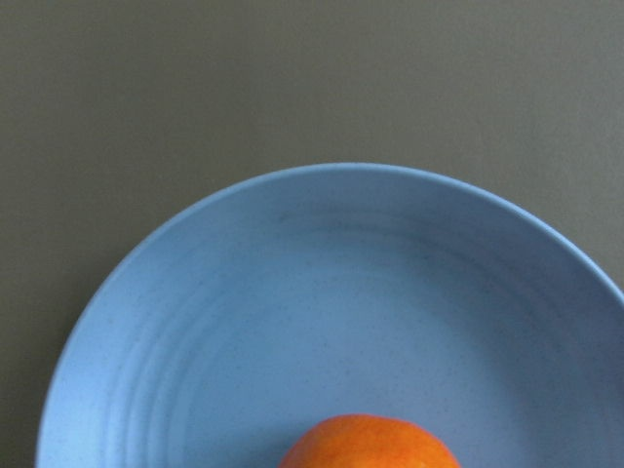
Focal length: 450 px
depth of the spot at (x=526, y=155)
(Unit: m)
approximately 0.18 m
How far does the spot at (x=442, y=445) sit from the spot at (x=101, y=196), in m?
approximately 0.17 m
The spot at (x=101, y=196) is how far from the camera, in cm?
approximately 20 cm
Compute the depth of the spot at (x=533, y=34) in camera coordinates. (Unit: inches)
approximately 7 in
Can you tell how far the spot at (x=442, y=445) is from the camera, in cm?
approximately 17 cm
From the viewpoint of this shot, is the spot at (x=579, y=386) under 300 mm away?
yes
